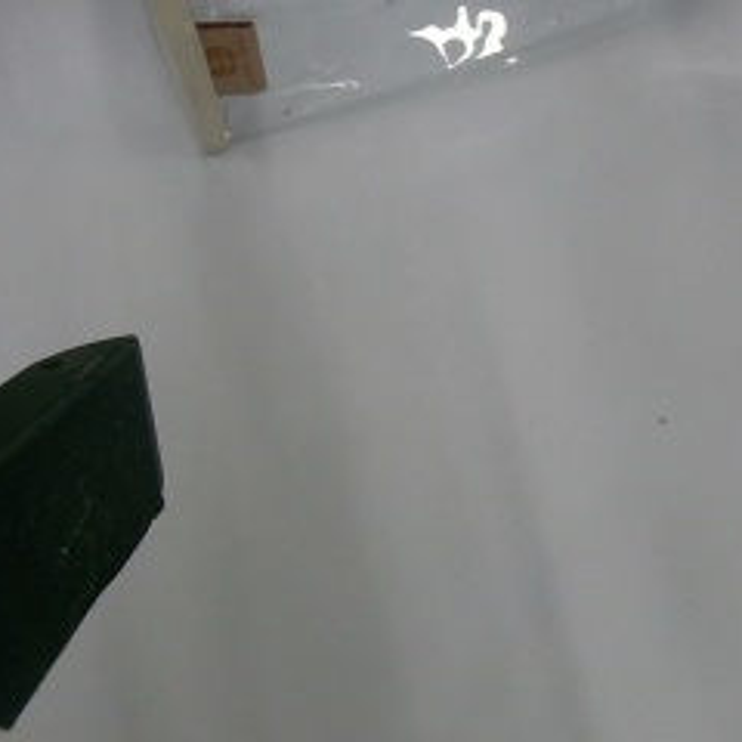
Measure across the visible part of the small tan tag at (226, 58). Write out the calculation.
Actual size ≈ 1.6 cm
Edge pixels: (209, 62), (258, 51)
Size in pixels = √((258 - 209)² + (62 - 51)²) = 50 px
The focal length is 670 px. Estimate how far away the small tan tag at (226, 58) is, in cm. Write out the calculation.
Distance = focal length × actual size / size in pixels = 670 × 1.6 / 50 = 21.4 cm
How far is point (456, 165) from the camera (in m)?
0.25
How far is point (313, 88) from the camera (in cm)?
25.9
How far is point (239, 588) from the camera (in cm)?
23.3
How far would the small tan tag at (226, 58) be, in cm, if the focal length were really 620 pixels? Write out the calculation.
Distance = focal length × actual size / size in pixels = 620 × 1.6 / 50 = 19.8 cm
